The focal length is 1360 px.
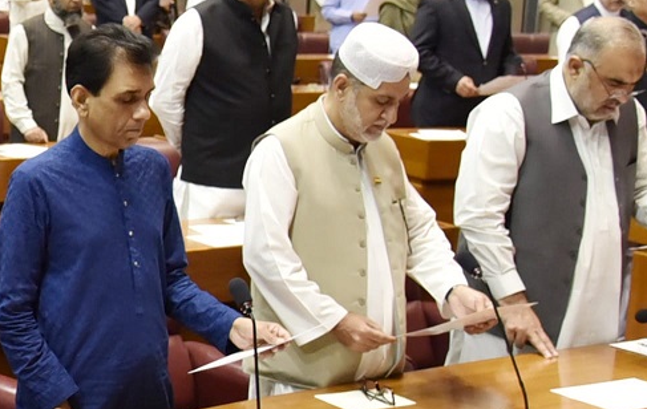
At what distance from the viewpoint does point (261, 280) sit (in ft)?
9.20

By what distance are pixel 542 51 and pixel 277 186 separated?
8.70 m

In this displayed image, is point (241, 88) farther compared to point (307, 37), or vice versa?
point (307, 37)

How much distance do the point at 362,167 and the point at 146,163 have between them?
21.6 inches

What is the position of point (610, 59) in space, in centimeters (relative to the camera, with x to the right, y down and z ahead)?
(66, -33, 312)

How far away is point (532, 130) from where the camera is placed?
3.27 metres

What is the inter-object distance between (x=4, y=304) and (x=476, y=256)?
129 centimetres

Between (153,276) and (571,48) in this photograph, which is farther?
(571,48)

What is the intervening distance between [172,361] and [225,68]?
106 centimetres

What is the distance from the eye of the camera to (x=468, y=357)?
3.49m

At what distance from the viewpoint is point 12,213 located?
236 cm

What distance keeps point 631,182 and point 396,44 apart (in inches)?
38.7

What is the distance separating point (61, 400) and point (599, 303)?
1502mm

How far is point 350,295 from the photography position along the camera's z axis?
2.85 metres

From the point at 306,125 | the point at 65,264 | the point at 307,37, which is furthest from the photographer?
the point at 307,37

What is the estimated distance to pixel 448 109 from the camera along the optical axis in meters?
6.33

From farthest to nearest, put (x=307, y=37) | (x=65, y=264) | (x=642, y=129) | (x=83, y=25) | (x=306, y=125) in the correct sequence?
(x=307, y=37)
(x=83, y=25)
(x=642, y=129)
(x=306, y=125)
(x=65, y=264)

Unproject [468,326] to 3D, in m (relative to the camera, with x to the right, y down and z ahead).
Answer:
(0.29, 0.24, 2.74)

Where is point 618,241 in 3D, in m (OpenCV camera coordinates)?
(0.73, 0.09, 3.37)

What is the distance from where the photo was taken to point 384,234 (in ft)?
9.54

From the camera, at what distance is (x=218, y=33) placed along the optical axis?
4391mm

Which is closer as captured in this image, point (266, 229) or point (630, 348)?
point (266, 229)

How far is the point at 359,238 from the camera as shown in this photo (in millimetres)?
2853
